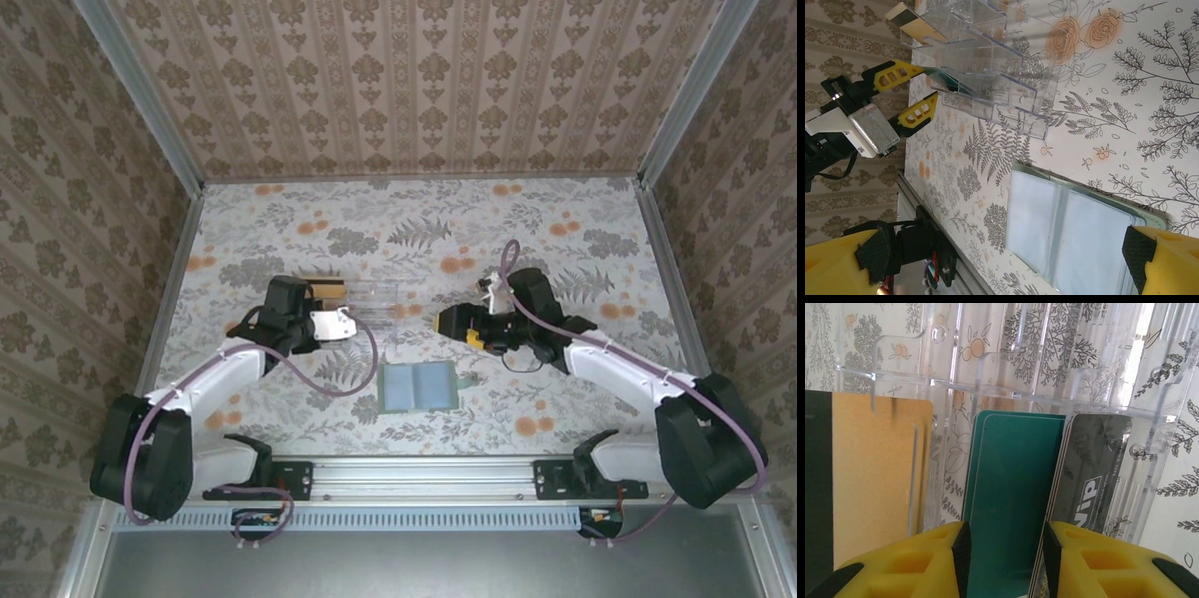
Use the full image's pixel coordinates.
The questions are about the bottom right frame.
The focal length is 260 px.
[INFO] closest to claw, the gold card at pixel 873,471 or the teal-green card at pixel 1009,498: the teal-green card
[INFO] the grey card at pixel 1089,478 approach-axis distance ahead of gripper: 2.3 cm
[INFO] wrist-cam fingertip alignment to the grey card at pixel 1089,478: 3.6 cm to the right; 0.8 cm up
